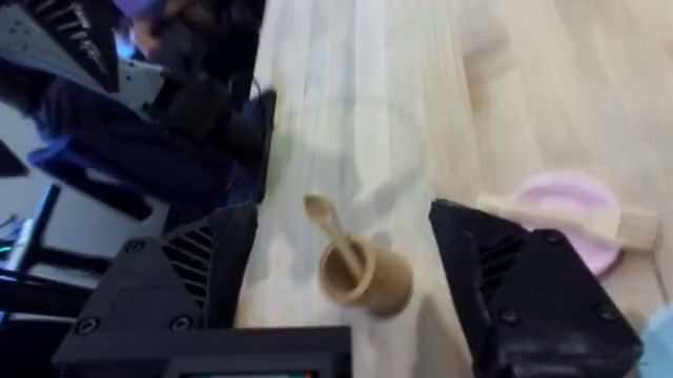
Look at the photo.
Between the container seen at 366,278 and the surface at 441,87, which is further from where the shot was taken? the surface at 441,87
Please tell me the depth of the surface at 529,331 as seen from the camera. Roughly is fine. ~11 cm
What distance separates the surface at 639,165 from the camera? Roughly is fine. ~26 cm
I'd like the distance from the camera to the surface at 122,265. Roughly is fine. ~14 cm
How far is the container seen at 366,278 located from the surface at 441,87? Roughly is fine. ~21 cm
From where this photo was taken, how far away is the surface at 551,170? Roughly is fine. ~29 cm
